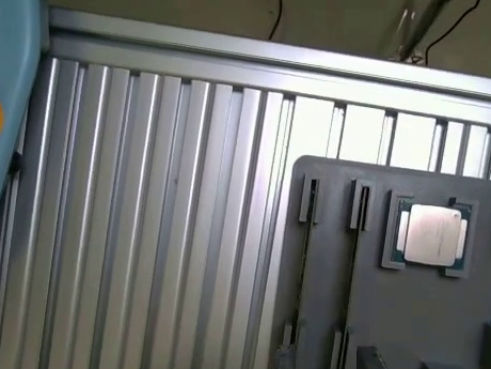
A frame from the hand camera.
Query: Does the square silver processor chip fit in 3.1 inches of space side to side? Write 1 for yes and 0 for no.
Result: 1
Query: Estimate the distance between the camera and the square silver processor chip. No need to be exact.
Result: 12 inches
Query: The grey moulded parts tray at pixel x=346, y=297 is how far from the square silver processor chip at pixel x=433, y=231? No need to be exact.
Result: 3 inches
